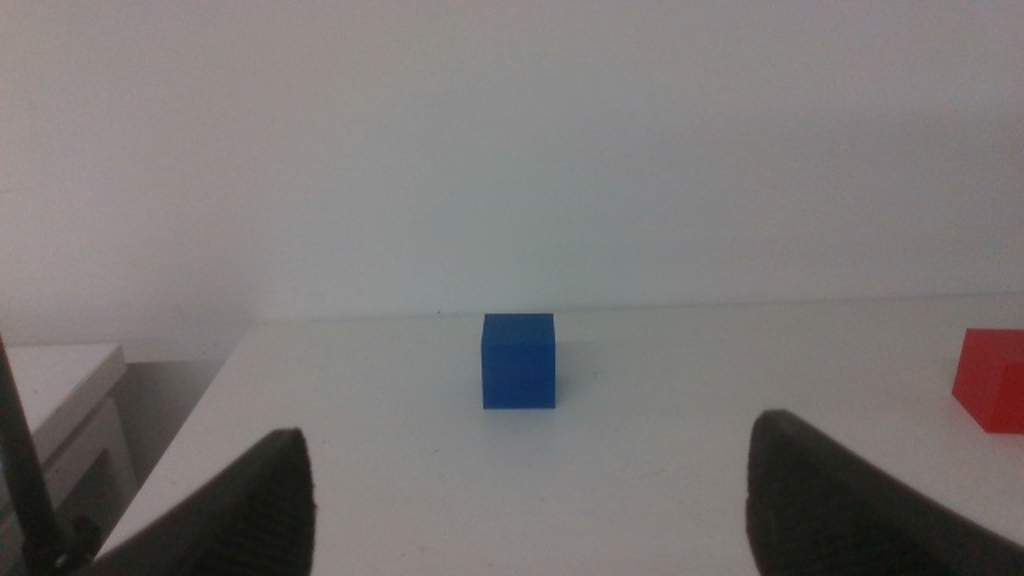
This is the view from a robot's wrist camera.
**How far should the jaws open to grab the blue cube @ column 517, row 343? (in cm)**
About 4.9 cm

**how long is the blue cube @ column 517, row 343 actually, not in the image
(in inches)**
About 2.7 in

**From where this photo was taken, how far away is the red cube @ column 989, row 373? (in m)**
About 0.461 m

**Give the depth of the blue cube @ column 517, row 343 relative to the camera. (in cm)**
About 48.1 cm

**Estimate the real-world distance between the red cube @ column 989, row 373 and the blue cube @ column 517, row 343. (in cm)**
About 30.0 cm

